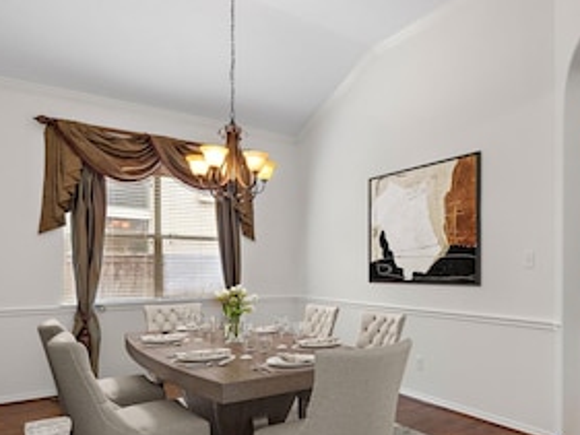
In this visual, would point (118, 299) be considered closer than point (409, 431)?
No

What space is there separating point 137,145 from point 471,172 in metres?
3.47

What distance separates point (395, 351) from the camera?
2050mm

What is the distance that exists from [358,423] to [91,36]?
4.13 meters

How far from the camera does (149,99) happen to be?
18.9 ft

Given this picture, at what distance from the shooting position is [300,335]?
3.59m

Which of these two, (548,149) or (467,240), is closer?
(548,149)

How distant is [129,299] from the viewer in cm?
562

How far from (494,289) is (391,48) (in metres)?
2.63

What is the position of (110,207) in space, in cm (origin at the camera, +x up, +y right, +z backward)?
(5, -172, -570)

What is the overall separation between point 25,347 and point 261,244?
2539mm

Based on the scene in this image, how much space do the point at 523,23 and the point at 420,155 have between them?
1.40 meters

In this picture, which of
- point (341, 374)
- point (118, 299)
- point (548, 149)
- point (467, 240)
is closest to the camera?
point (341, 374)

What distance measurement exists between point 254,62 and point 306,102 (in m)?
0.91

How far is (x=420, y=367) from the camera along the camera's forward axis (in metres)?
4.32

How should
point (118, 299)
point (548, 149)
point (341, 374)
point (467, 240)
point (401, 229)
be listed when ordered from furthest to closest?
point (118, 299) → point (401, 229) → point (467, 240) → point (548, 149) → point (341, 374)

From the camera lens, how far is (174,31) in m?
4.83

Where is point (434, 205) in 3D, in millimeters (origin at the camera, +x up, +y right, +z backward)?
(100, 1301, -4231)

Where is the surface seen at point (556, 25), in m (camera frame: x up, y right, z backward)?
(1.30, 1.82, -3.21)

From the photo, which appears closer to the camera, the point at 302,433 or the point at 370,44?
the point at 302,433

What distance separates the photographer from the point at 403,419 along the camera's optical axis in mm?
3772

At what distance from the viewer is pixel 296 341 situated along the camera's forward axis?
11.0ft

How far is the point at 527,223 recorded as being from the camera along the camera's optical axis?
11.0 ft
